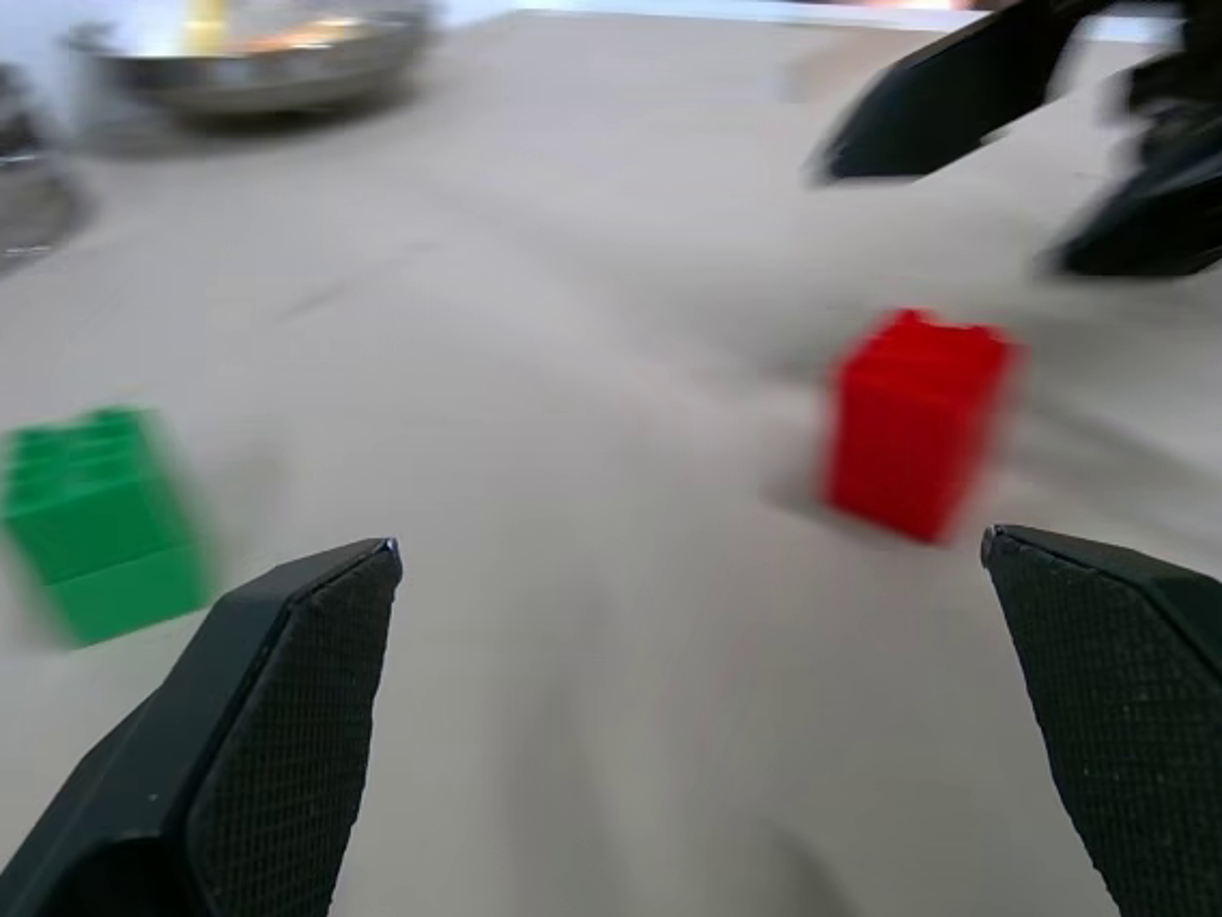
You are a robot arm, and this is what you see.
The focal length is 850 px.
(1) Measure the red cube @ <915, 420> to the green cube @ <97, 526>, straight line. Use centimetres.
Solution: 16.5 cm
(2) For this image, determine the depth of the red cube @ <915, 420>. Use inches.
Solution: 6.9 in
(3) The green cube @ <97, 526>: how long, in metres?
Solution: 0.046 m
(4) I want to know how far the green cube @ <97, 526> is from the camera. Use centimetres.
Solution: 16.4 cm
